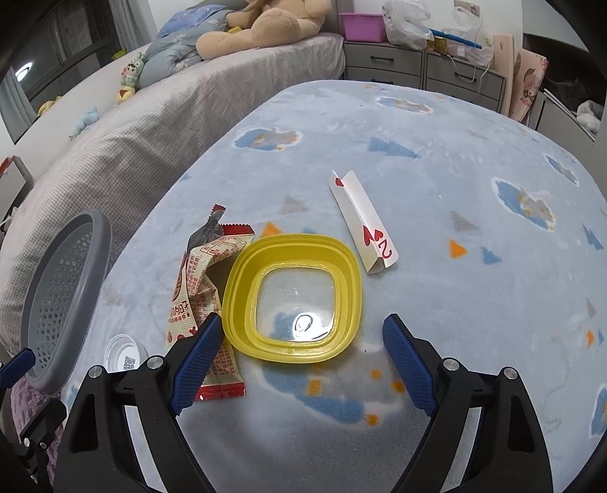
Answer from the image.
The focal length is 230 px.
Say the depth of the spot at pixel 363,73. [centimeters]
Approximately 100.9 cm.
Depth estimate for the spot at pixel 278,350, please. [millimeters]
Approximately 113 mm.
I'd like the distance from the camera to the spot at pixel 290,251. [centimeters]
Approximately 14.0 cm.
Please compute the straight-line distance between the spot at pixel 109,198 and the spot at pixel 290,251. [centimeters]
Approximately 43.2 cm.
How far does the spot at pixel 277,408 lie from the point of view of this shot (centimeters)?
Approximately 10.0 cm.
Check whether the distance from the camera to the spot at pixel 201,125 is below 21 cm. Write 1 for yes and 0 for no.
0
